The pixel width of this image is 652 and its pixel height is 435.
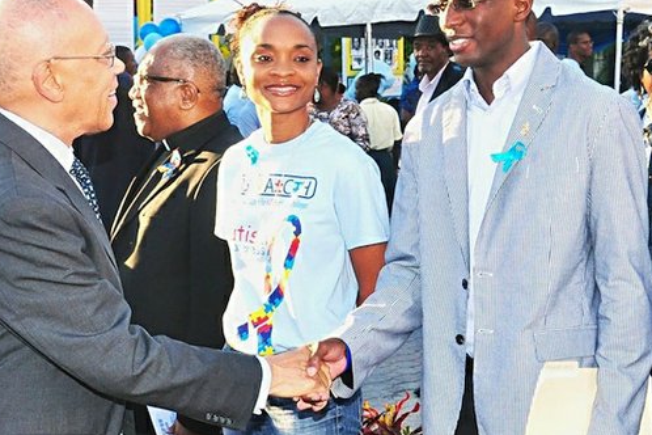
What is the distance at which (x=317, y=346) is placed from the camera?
3410mm

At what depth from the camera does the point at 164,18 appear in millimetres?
12867

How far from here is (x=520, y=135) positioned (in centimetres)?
306

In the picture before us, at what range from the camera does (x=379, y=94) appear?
14.9 m

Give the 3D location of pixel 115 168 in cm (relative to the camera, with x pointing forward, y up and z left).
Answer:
(518, 23, 98)

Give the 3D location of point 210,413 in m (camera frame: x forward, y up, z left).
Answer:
(2.97, -0.52, 0.31)

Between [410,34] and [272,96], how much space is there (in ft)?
38.8

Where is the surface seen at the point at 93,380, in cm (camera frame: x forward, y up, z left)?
(272, -40, 57)

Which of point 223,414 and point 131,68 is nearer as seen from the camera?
point 223,414

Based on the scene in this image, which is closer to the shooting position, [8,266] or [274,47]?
[8,266]

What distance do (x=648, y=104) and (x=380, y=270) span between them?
2.33m

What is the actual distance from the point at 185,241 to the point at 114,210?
125 centimetres

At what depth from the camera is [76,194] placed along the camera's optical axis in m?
2.87

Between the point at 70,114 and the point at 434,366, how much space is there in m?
1.25

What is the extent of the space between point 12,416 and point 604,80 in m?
15.2

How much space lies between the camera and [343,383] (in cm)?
344

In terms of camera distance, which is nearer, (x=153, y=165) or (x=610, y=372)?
(x=610, y=372)

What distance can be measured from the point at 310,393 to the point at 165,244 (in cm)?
98

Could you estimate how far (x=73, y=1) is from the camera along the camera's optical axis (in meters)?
2.92

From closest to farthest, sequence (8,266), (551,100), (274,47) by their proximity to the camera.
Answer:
(8,266) → (551,100) → (274,47)

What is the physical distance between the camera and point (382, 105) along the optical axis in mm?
12272

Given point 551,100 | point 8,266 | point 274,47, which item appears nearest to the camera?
point 8,266

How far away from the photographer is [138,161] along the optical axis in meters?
5.22
